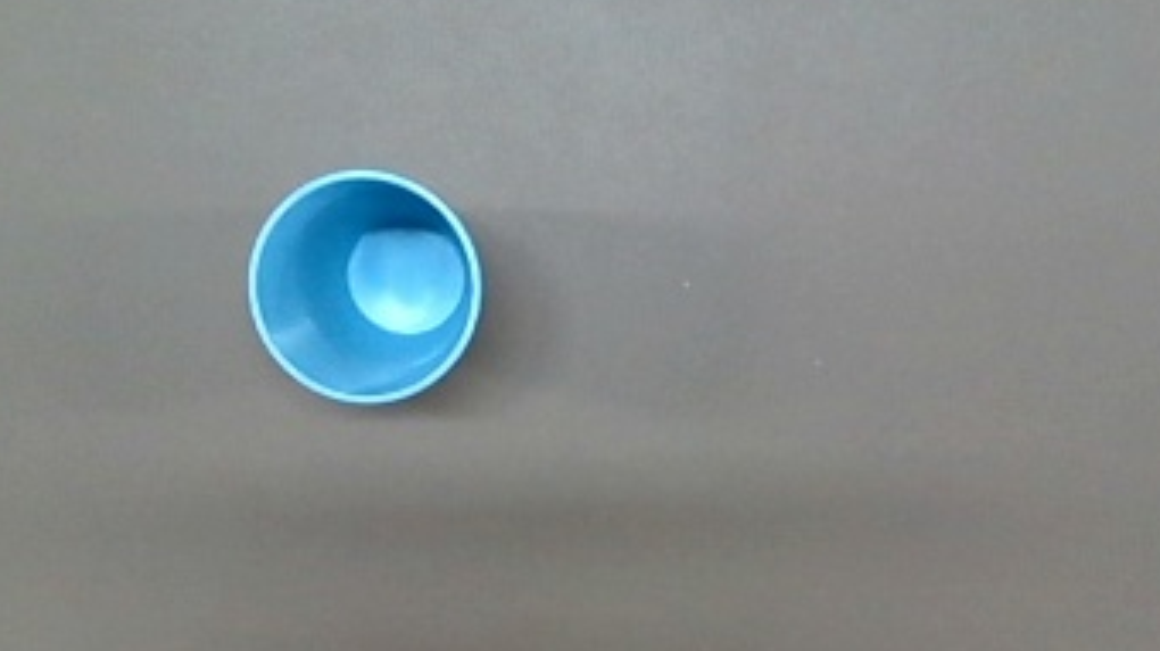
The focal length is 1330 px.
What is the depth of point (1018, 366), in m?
0.55
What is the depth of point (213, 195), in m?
0.53
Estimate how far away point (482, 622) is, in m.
0.57
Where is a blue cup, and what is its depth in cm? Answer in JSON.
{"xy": [363, 274], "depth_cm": 53.3}
